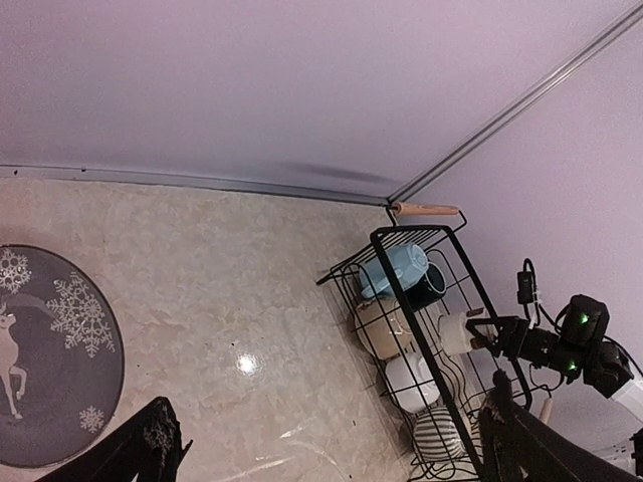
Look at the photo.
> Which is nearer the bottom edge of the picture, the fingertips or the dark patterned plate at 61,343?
The fingertips are nearer the bottom of the picture than the dark patterned plate at 61,343.
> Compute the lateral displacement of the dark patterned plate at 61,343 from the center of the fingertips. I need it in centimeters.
For the dark patterned plate at 61,343: 25.0 centimeters to the left.
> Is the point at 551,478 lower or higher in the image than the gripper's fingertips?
The point at 551,478 is lower in the image.
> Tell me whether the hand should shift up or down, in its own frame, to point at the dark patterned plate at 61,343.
For pointing at the dark patterned plate at 61,343, the required vertical shift in the tool frame is down.
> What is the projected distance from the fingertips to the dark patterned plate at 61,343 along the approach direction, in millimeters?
Around 135 millimeters to go.
